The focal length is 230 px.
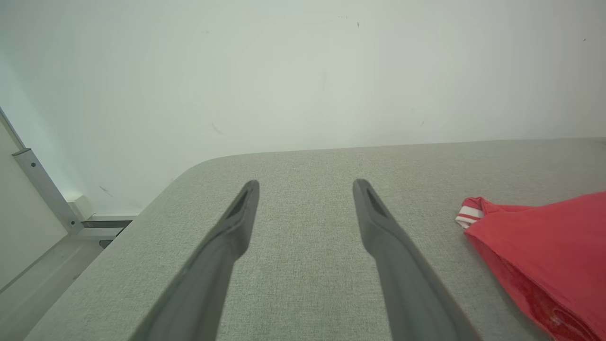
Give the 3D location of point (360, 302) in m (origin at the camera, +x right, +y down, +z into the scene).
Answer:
(0.050, 0.110, 0.205)

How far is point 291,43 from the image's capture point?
55.6 cm

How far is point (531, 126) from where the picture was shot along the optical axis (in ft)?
2.03

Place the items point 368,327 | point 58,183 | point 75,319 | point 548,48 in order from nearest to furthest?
point 368,327 < point 75,319 < point 548,48 < point 58,183

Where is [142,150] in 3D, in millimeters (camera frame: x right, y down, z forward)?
(-508, -94, 716)

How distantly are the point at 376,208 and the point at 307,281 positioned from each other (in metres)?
0.16

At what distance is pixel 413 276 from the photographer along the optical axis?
6.5 centimetres

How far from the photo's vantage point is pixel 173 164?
731 mm

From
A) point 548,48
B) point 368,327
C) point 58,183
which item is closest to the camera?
point 368,327

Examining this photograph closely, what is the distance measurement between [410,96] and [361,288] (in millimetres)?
552

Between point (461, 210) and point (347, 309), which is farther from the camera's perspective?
point (461, 210)

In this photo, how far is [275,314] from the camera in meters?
0.20

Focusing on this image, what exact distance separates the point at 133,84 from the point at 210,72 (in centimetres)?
23.1

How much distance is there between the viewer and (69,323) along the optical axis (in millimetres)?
214

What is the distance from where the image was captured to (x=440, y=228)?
0.26m

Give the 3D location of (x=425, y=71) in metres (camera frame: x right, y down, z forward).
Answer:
(0.305, -0.275, 0.571)

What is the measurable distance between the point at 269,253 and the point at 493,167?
36.7 centimetres

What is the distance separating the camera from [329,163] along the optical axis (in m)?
0.42

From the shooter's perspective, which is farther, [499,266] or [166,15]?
[166,15]

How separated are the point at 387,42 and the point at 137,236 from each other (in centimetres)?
64.2

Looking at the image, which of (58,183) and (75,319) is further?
(58,183)

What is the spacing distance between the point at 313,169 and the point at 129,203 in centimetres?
77.4

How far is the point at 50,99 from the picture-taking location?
653mm
